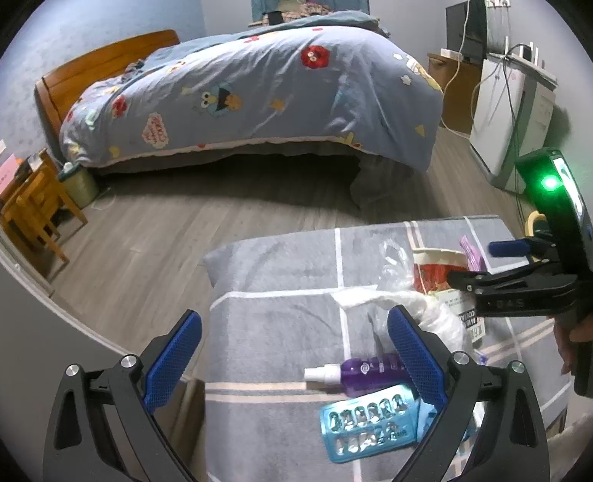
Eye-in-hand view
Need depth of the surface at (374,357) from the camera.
8.3 inches.
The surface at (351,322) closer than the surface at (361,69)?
Yep.
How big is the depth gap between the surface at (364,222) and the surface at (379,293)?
19.9 inches.
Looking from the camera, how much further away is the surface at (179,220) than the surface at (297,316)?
19.7 inches.
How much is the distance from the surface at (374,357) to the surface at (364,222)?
20.5 inches.
